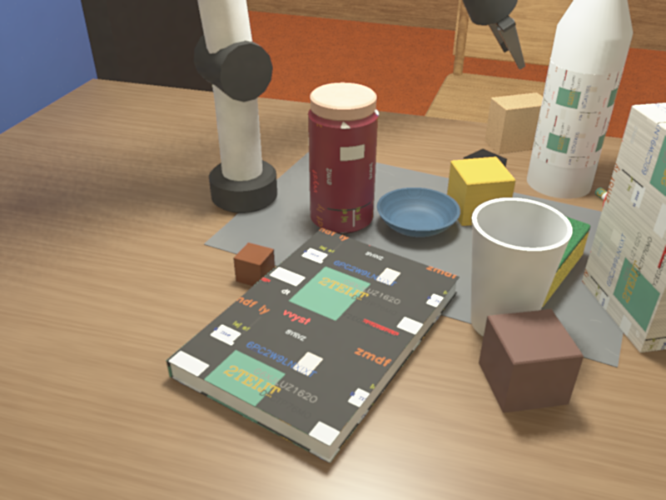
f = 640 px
Prompt: How far do you reckon the box @ (513, 122) is from the block @ (529, 360)?
A: 44.9 cm
B: 95.3 cm
C: 202.5 cm
D: 21.1 cm
Response: A

Prompt: What's the range from the camera to the box @ (513, 122)?
A: 82.4 cm
B: 39.9 cm
Response: A

Prompt: I'm trying to tell which is farther from the camera, point (529, 96) or the block @ (529, 360).
A: the block @ (529, 360)
B: point (529, 96)
Response: B

Prompt: Quick one: depth of the book @ (316, 339)?
A: 52.4 cm
B: 25.2 cm
C: 12.1 cm
Response: A

Prompt: is the camera less than 100 cm away from point (448, 224)
A: Yes
B: No
Response: A

Prompt: If I'm looking through this camera, how far away is point (413, 252)?
A: 46.4 cm
B: 32.6 cm
C: 66.1 cm
Response: C

Prompt: Please report the distance between the lens and point (194, 318).
A: 15.7 cm
B: 30.1 cm
C: 57.6 cm
D: 8.2 cm
Response: C

Prompt: What's the depth of point (429, 322) in this frame?
A: 12.1 cm
B: 33.6 cm
C: 56.2 cm
D: 20.1 cm
Response: C

